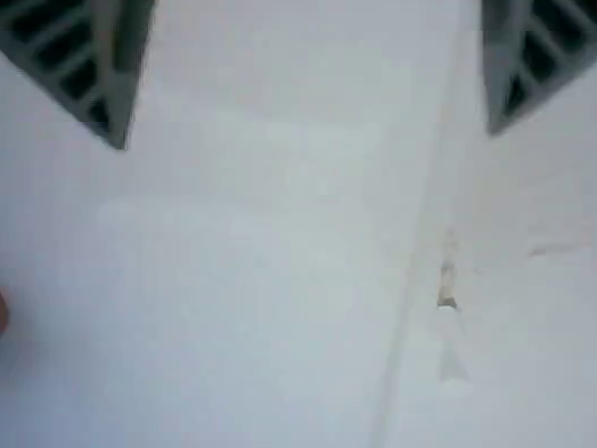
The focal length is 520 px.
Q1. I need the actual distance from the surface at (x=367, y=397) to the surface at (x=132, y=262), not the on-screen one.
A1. Going straight from the surface at (x=367, y=397) to the surface at (x=132, y=262) covers 96 millimetres.

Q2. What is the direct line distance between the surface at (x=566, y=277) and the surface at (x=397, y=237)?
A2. Straight-line distance, the surface at (x=566, y=277) to the surface at (x=397, y=237): 67 millimetres.

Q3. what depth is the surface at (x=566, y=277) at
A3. The distance between the camera and the surface at (x=566, y=277) comes out to 198 millimetres.

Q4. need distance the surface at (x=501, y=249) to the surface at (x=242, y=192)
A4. The distance from the surface at (x=501, y=249) to the surface at (x=242, y=192) is 101 millimetres.

